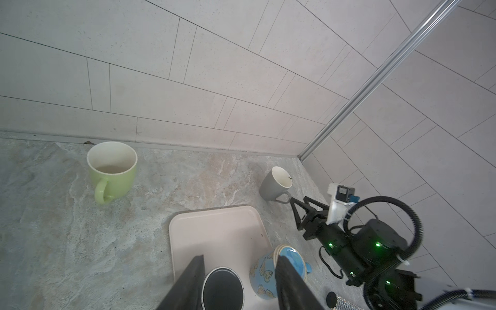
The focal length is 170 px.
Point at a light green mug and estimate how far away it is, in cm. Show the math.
Position in the image: (111, 157)
Endpoints: (108, 141), (119, 197)
Span in pixels = √((119 - 108)² + (197 - 141)²) = 57 px
Actual span ≈ 11.7 cm
Depth = focal length × actual span / span in pixels = 170 × 11.7 / 57 = 34.9 cm
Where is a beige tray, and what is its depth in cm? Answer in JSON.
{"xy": [224, 234], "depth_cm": 46.6}
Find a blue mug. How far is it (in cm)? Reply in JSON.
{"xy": [262, 270], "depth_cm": 38.5}
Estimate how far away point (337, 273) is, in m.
0.560
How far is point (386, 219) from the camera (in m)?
0.671
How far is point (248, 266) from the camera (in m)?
0.442
